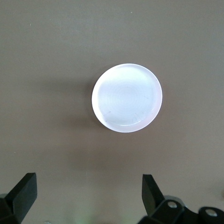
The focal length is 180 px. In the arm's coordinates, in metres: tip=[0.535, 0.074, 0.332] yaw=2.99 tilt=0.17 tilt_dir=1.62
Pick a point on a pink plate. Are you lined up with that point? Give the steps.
Pink plate: pixel (127, 98)
Spot straight below the gripper: (93, 102)
Gap right in the picture ≈ 0.089 m
Gap up in the picture ≈ 0.006 m
Picture right, in the arm's axes = (cos(yaw), sin(yaw)) = (cos(2.99), sin(2.99)) = (-0.989, 0.151)
Picture up, in the arm's axes = (-sin(yaw), cos(yaw)) = (-0.151, -0.989)
Move = gap right × picture right + gap up × picture up = 0.089 × (-0.989, 0.151) + 0.006 × (-0.151, -0.989) = (-0.089, 0.008) m
Goal = tip + move = (0.535, 0.074) + (-0.089, 0.008) = (0.446, 0.082) m
Length of the move = √((-0.089)² + 0.008²) = 0.089 m
Lined up (within 0.02 m)? 0.089 ≥ 0.02, so no
